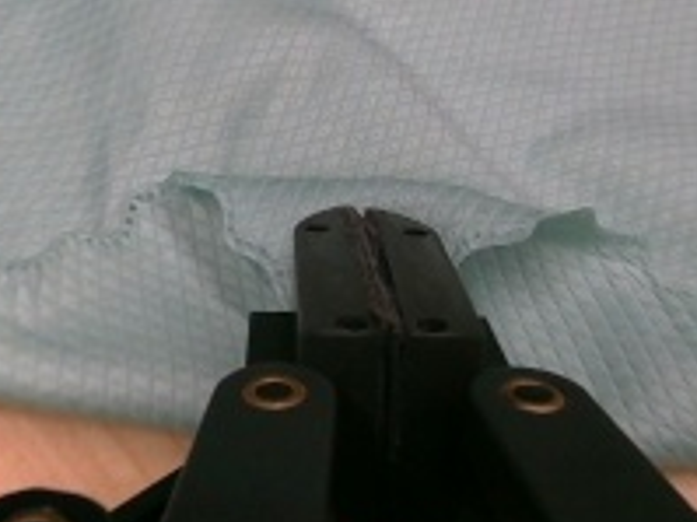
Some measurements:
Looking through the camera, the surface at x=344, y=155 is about 12.5cm away.
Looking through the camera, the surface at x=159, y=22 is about 14.4cm away.
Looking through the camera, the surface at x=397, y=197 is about 11.4cm away.
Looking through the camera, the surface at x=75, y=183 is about 12.9cm away.
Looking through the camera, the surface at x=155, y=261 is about 10.0cm away.
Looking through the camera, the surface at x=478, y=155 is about 13.6cm away.
